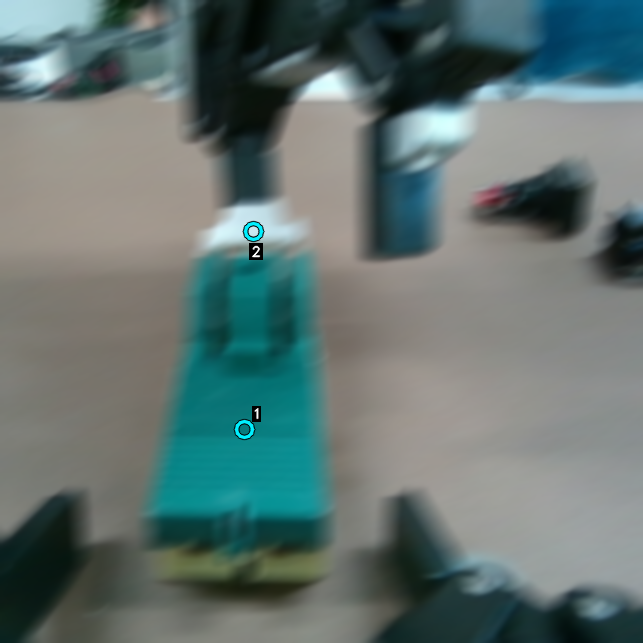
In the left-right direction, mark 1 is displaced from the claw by 0.4 cm to the right.
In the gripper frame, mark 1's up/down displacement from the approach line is 3.6 cm up.
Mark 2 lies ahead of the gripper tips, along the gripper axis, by 4.8 cm.
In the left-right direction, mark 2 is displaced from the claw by 0.5 cm to the right.
